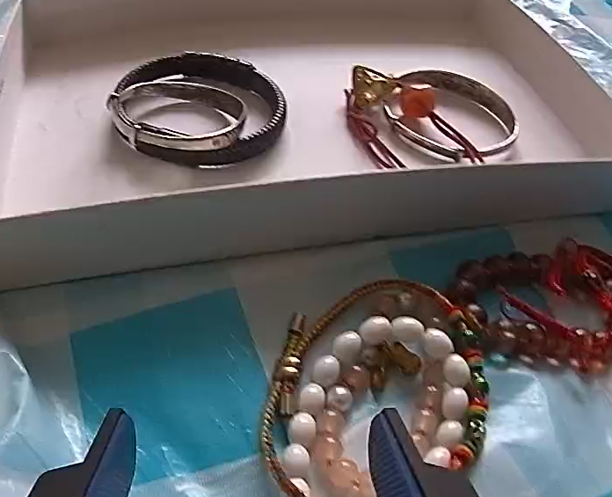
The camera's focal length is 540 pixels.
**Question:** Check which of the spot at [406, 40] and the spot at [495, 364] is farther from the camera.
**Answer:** spot at [406, 40]

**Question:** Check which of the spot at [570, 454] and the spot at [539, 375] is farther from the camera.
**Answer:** spot at [539, 375]

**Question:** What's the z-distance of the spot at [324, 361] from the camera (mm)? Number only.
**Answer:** 158

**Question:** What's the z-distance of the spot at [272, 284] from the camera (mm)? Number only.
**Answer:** 180

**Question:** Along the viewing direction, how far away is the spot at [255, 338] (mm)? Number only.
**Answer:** 166

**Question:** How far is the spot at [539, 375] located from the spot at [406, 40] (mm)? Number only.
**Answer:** 216

